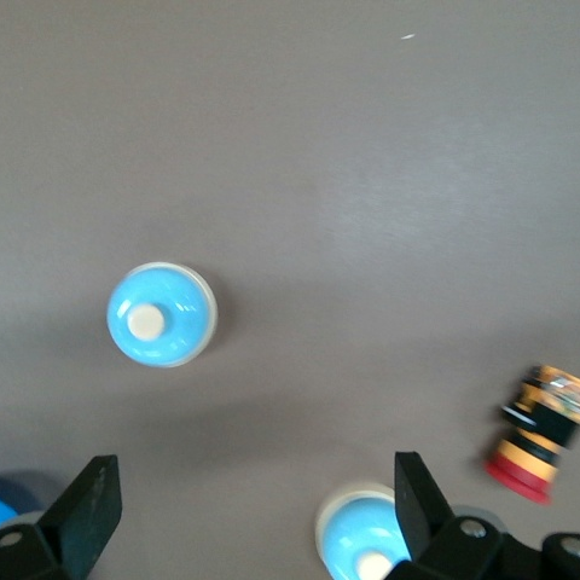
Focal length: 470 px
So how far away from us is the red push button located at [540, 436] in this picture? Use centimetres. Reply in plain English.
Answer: The depth at the red push button located at [540, 436] is 26.9 cm.
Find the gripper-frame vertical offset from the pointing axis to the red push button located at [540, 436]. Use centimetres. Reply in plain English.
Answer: For the arm to point straight at the red push button located at [540, 436], its up/down shift in the tool frame is 3.6 cm down.
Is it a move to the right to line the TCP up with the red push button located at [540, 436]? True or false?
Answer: true
